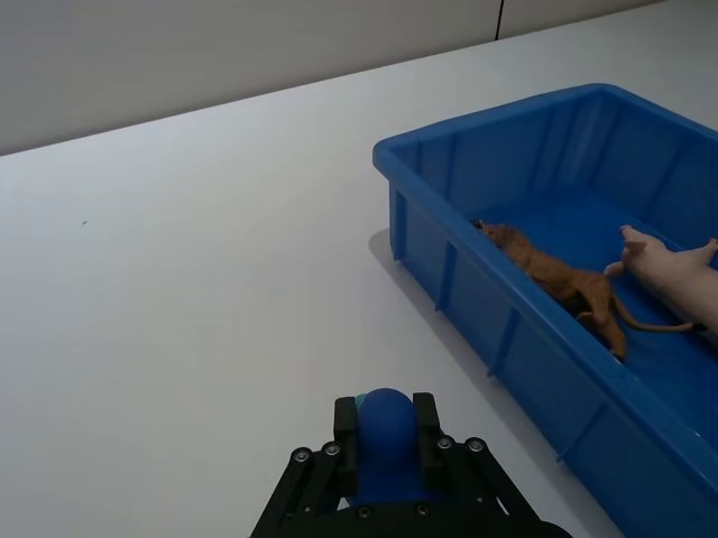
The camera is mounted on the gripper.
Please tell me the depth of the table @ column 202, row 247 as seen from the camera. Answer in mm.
Close to 274 millimeters.
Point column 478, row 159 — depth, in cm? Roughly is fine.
Estimated at 26 centimeters.
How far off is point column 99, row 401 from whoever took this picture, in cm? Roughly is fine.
Point column 99, row 401 sits about 20 centimeters away.
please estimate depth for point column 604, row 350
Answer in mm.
139 millimeters or so.
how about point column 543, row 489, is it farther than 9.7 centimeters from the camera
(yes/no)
Yes
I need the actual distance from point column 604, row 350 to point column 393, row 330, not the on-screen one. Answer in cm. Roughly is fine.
Straight line: 12 centimeters.
